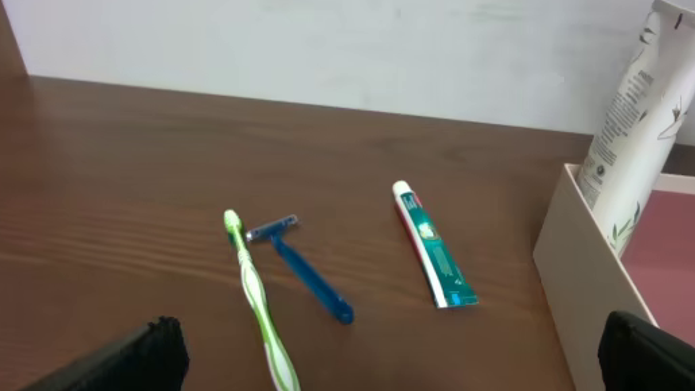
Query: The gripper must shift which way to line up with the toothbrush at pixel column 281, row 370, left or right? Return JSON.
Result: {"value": "left"}
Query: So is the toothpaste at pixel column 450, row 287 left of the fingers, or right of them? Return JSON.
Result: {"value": "right"}
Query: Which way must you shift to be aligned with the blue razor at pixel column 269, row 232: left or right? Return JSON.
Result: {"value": "left"}
